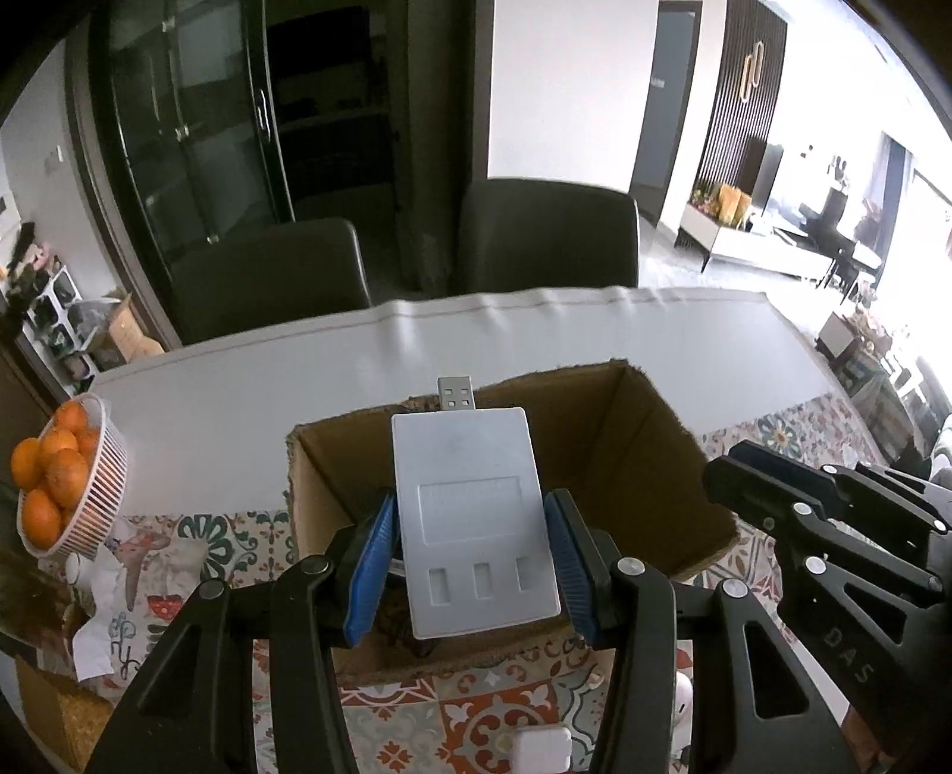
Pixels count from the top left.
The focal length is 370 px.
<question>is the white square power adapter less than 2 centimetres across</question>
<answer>No.</answer>
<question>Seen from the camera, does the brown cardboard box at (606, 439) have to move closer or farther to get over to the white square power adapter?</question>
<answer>Closer.</answer>
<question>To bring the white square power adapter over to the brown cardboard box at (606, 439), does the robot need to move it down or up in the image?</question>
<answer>Up.</answer>
